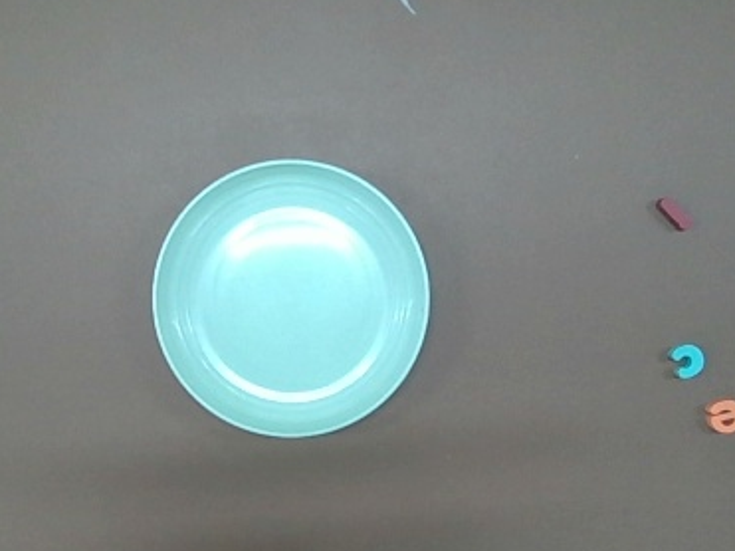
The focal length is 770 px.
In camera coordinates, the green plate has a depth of 56.4 cm.
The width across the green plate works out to 19.7 cm.
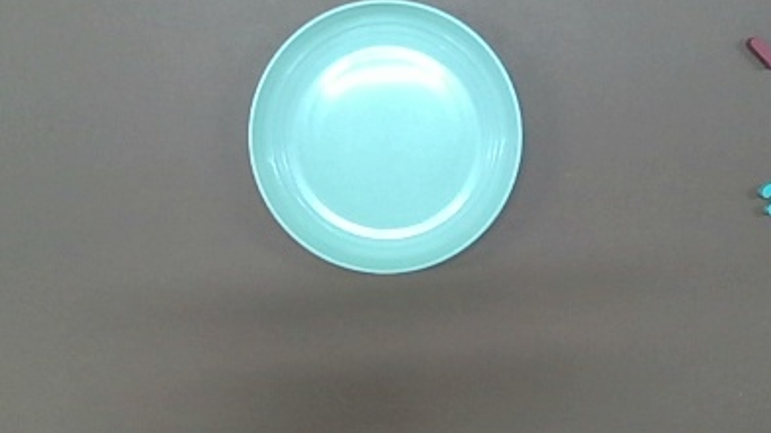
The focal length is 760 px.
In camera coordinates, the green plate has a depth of 56.4 cm.
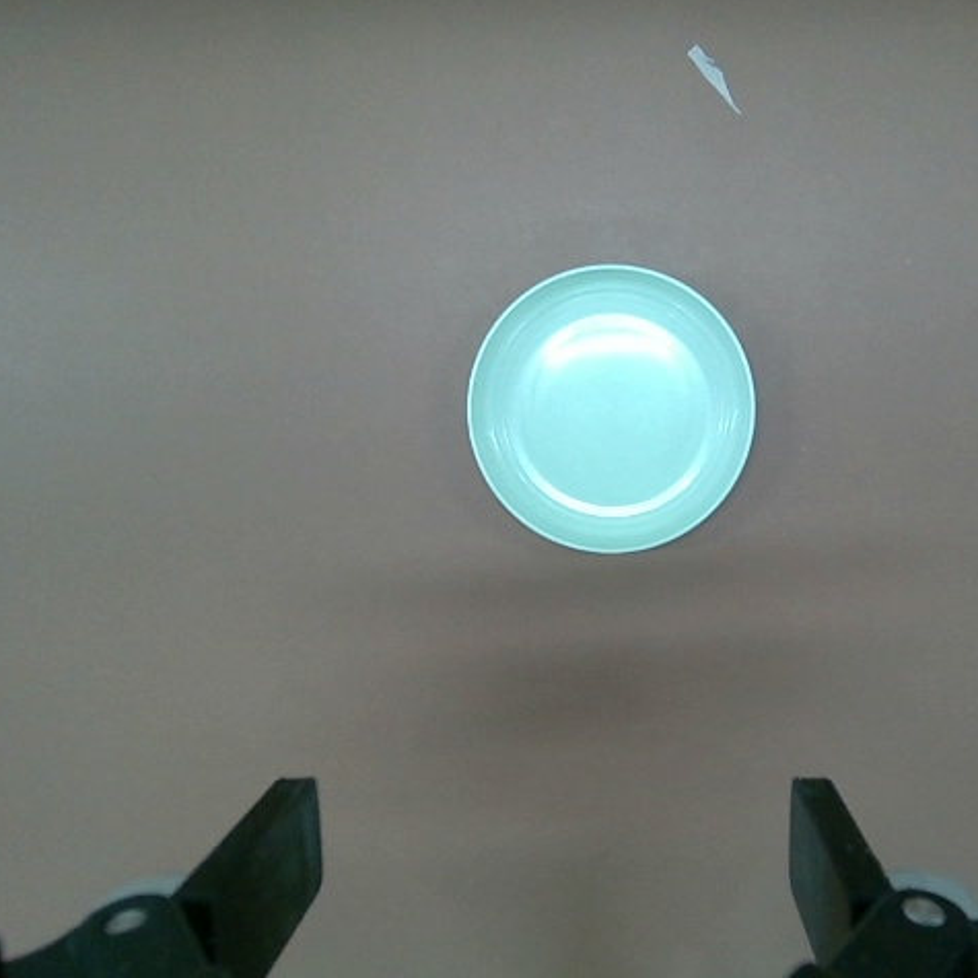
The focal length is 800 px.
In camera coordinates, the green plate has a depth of 56.4 cm.
